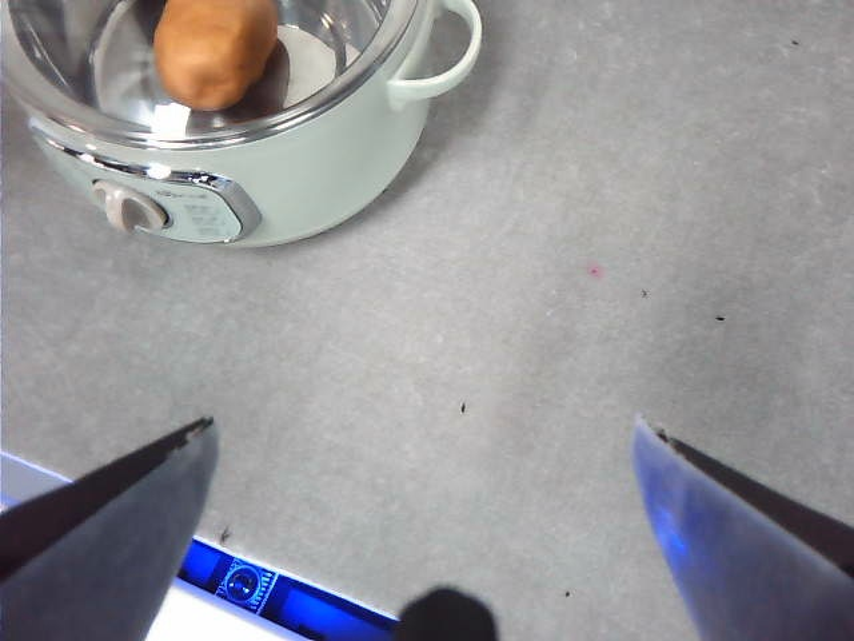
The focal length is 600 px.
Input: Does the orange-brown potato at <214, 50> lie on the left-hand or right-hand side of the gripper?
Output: left
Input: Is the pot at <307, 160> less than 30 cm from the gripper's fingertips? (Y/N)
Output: Y
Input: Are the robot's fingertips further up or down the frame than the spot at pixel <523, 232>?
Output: down
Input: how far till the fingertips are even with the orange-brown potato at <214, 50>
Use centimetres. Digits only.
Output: 25.9
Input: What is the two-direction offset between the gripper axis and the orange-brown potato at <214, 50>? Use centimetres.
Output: left: 12.6; up: 9.0
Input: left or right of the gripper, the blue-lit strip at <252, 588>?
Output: left
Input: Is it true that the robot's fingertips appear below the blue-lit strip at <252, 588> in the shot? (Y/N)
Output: N
